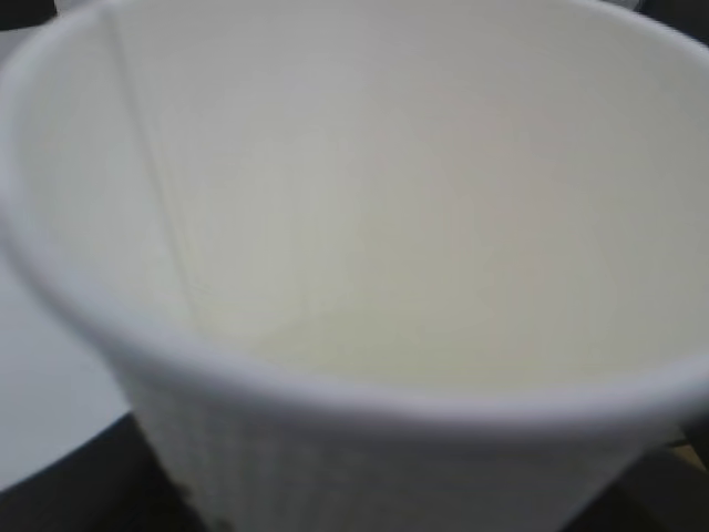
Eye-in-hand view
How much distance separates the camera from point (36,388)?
28.1 centimeters

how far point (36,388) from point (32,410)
1.4 centimeters

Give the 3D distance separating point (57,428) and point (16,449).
1.8 centimeters

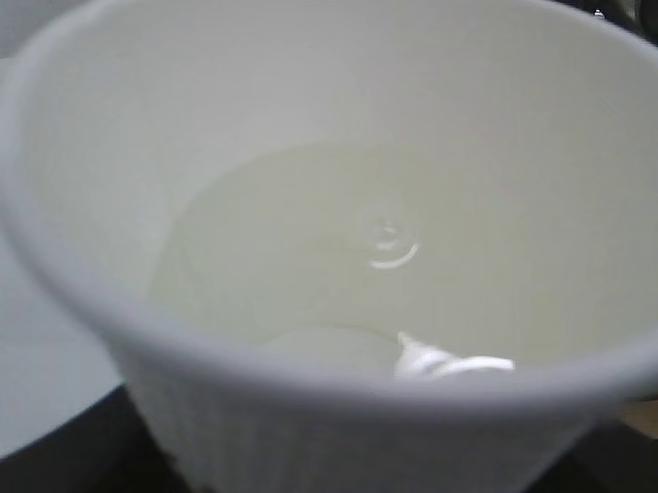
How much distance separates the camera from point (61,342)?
27.3 centimeters

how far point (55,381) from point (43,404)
1.2 centimeters

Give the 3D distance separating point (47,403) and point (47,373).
1.7 centimeters

